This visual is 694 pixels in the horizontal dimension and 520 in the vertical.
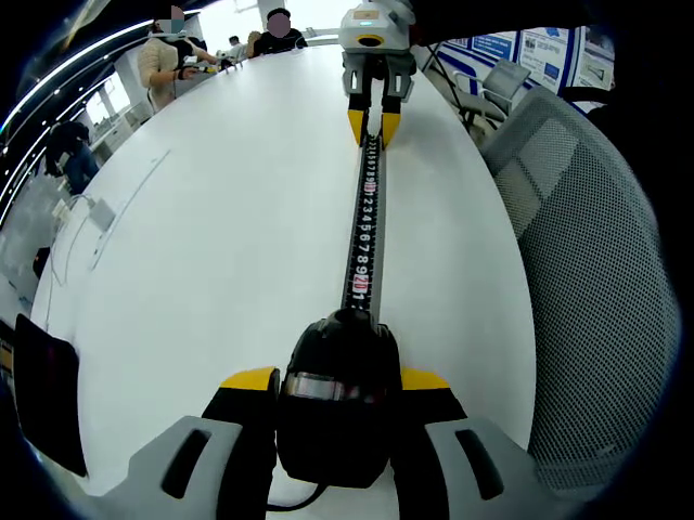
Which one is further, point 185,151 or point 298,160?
point 185,151

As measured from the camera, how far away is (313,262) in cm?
19.5

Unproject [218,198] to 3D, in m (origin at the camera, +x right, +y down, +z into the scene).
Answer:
(-0.153, -0.080, 0.246)

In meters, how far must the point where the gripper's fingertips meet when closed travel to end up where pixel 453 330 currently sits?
0.094

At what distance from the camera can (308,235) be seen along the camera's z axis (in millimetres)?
209

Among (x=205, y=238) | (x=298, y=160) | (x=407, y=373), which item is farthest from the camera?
(x=298, y=160)

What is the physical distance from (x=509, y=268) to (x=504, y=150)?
188 mm

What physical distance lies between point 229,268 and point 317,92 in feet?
1.473

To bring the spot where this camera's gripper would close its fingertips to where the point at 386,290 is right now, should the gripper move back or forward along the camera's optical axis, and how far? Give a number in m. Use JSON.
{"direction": "forward", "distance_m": 0.064}

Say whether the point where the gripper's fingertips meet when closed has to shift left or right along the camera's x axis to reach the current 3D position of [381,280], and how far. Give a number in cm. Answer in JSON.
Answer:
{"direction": "right", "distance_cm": 2.7}

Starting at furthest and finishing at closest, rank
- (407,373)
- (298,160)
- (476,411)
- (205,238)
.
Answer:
(298,160) → (205,238) → (476,411) → (407,373)

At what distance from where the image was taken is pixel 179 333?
0.166 meters

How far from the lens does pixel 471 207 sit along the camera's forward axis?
8.58 inches

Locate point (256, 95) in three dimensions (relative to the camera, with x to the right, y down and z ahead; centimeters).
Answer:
(-22.4, -43.9, 45.0)

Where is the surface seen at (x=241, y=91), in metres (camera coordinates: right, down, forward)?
(-0.307, -0.523, 0.499)

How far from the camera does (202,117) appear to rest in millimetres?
429

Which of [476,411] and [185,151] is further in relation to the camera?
[185,151]

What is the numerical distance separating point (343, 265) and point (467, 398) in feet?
0.490

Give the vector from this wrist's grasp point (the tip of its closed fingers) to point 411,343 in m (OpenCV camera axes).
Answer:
(0.047, 0.001, 0.042)

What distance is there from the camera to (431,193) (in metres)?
0.229

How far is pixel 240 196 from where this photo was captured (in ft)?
0.799

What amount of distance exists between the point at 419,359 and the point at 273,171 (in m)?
0.257

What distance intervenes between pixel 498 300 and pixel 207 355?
0.254 m

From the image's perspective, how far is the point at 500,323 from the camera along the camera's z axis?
0.517 ft

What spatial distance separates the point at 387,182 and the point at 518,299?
0.600 feet

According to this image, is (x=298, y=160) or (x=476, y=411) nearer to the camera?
(x=476, y=411)

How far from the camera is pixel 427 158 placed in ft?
0.855
